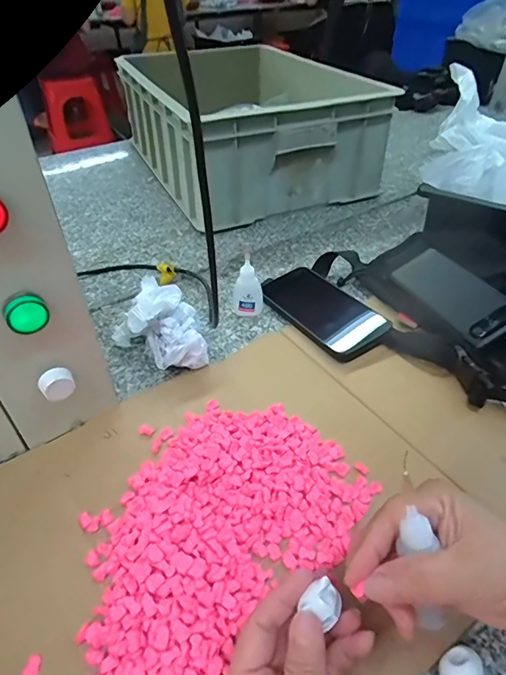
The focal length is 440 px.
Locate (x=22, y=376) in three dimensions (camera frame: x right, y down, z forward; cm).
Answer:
(-18.3, 3.1, 34.6)

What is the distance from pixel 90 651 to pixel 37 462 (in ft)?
0.537

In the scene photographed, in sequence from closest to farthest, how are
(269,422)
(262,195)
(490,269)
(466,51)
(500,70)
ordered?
(269,422)
(490,269)
(262,195)
(500,70)
(466,51)

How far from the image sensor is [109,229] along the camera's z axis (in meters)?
0.707

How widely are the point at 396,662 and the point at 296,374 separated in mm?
252

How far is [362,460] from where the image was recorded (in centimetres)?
37.3

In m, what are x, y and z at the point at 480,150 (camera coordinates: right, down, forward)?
(0.301, -0.248, 0.579)

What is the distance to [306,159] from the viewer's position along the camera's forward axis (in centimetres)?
67.5

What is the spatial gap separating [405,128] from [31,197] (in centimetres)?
104.4

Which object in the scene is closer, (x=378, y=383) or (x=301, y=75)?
(x=378, y=383)

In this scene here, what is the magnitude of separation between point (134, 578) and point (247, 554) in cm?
7.7

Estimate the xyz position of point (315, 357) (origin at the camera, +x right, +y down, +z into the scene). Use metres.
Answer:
(0.067, 0.022, 0.472)

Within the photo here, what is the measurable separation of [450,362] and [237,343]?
0.740ft

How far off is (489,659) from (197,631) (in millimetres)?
183

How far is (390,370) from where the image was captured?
45.6 cm

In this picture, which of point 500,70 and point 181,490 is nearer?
point 181,490

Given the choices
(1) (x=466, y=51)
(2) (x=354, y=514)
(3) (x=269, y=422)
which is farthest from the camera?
(1) (x=466, y=51)

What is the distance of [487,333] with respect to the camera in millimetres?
463

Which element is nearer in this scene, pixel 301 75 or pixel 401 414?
pixel 401 414

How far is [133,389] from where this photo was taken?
0.447m

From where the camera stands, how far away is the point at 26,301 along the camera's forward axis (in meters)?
0.305

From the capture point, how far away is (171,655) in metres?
0.258

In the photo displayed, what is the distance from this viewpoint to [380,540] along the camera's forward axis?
0.786 feet
